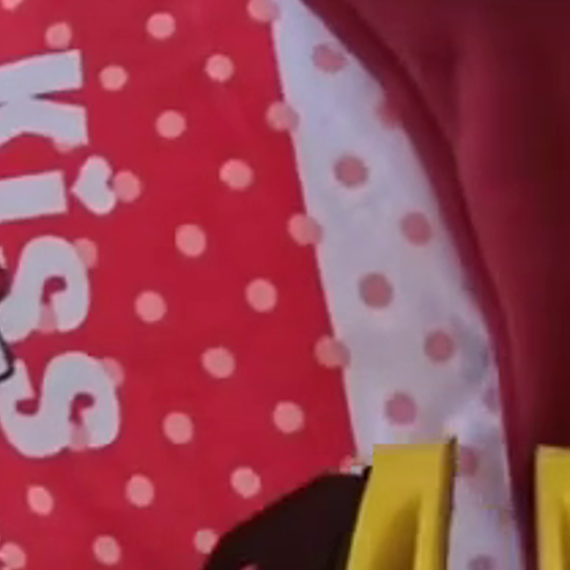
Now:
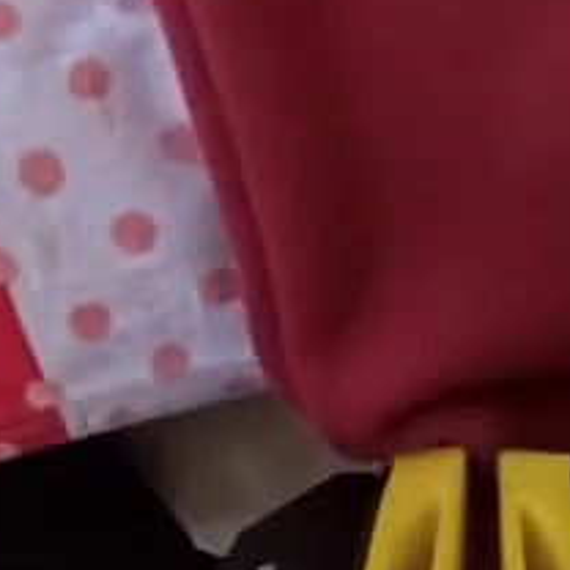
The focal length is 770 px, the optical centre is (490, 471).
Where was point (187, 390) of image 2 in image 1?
out of view
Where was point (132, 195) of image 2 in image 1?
[486, 543]
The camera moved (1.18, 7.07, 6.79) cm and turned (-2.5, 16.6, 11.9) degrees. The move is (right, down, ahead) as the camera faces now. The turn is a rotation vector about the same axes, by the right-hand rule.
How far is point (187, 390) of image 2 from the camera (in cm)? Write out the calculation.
Match in image 1: out of view, so can't triangulate
Depth by eye ≈ 17.0 cm
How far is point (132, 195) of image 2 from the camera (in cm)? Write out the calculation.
Match in image 1: (486, 543)
Lens distortion: too large to triangulate
Depth by eye ≈ 13.6 cm
